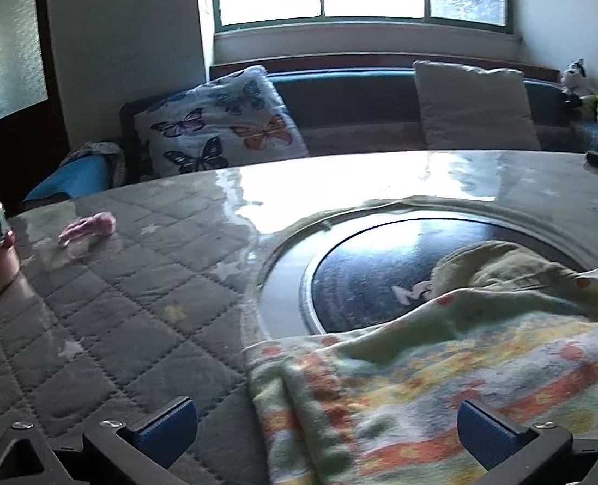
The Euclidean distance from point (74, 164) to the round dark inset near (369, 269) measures 4.8 feet.
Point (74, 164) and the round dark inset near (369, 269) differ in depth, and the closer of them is the round dark inset near (369, 269).
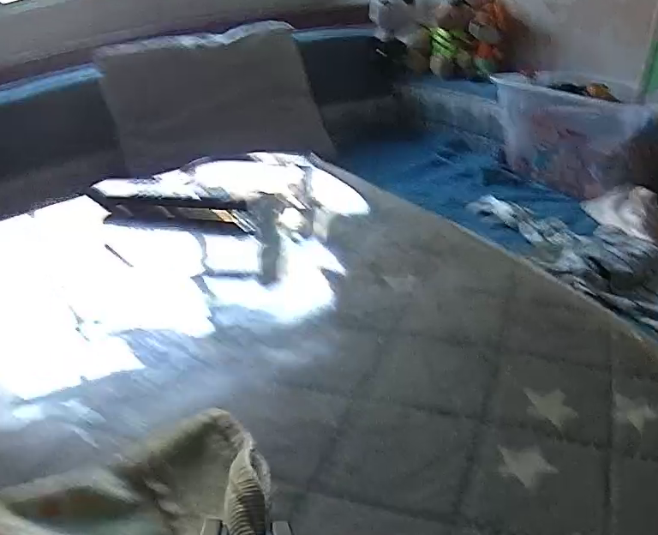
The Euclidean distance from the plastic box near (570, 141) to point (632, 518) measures 4.2 feet.
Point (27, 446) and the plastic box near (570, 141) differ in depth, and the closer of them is point (27, 446).
